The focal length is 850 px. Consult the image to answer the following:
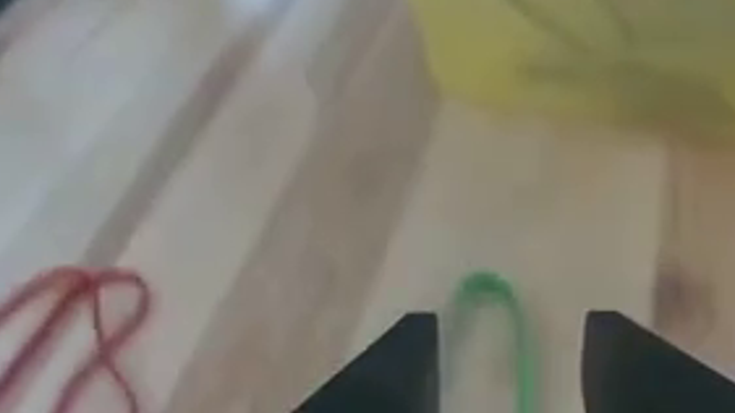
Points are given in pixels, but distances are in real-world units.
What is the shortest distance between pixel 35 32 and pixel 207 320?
21.1 centimetres

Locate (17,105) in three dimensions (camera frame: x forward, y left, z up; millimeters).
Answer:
(369, 147, 42)

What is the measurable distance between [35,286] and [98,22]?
166 millimetres

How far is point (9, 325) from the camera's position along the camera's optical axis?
28.1cm

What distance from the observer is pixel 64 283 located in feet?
0.96

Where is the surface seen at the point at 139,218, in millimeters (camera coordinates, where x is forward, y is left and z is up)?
(312, 81, -4)

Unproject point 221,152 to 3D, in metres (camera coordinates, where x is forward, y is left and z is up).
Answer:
(0.334, 0.056, 0.021)

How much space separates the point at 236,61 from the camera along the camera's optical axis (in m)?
0.38

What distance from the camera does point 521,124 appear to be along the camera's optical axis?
0.33 meters

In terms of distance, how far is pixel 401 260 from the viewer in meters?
0.28

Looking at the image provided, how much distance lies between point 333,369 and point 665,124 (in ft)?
0.52

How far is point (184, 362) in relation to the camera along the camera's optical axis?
0.866 feet

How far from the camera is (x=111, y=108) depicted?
14.22 inches

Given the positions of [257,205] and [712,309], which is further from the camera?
[257,205]

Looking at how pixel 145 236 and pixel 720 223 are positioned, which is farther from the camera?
pixel 145 236

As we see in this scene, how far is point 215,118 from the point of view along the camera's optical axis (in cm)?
34.9

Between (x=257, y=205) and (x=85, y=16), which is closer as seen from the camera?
(x=257, y=205)

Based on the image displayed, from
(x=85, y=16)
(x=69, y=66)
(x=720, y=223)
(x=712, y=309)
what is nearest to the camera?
(x=712, y=309)

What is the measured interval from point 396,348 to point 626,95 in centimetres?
24.5

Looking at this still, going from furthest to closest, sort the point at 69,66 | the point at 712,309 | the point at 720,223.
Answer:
the point at 69,66 > the point at 720,223 > the point at 712,309

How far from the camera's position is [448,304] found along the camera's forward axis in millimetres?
268

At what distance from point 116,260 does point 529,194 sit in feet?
0.47

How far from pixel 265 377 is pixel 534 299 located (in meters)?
0.09
